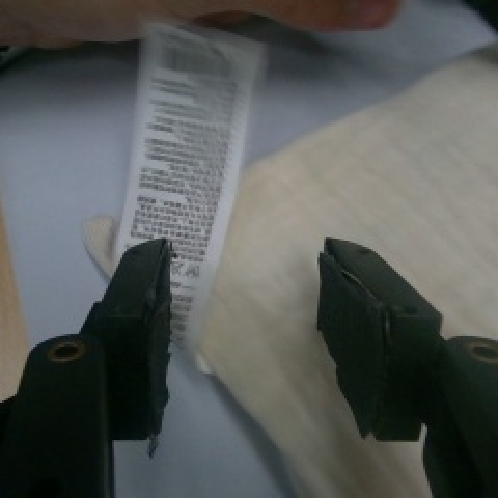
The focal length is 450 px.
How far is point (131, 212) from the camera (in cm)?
14.9
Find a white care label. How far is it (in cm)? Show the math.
Pixel: (187, 173)
Edges: (128, 185), (232, 205)
Apparent size = √((232 − 128)² + (205 − 185)²) = 106 px
Physical size ≈ 3.7 cm
Depth = focal length × physical size / apparent size = 450 × 3.7 / 106 = 15.7 cm
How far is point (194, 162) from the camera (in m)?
0.15
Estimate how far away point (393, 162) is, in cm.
14.3
